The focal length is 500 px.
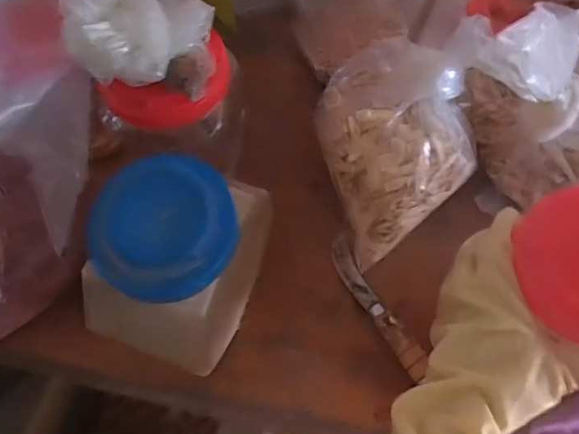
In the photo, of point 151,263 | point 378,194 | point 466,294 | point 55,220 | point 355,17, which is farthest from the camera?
point 355,17

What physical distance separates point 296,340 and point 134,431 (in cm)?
78.6

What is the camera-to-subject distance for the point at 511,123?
1.669ft

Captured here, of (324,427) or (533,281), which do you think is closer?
(533,281)

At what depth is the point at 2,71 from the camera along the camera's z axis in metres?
0.38

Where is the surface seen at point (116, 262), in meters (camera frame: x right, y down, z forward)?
(-0.116, 0.030, 0.333)

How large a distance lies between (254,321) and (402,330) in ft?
0.47

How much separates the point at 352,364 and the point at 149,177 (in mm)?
274

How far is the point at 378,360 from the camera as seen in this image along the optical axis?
48.9 cm

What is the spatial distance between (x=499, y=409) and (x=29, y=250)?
37.3 cm

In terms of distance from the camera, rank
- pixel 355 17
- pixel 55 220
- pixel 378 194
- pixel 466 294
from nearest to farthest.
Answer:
pixel 466 294 < pixel 55 220 < pixel 378 194 < pixel 355 17

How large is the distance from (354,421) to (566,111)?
34.0 centimetres

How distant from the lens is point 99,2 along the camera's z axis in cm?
36.1

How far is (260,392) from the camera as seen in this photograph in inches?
18.91

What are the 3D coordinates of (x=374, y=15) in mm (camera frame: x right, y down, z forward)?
(97, -229, 566)

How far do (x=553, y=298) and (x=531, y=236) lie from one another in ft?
0.15

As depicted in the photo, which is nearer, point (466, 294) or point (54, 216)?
point (466, 294)

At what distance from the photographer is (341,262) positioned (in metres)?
0.52

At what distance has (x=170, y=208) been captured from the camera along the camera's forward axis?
1.128ft

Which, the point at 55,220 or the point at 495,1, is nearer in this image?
the point at 55,220

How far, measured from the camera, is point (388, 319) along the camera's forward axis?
1.564 feet

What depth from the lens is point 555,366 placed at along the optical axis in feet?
1.14

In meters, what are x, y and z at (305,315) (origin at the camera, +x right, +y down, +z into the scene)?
(0.016, 0.098, 0.504)
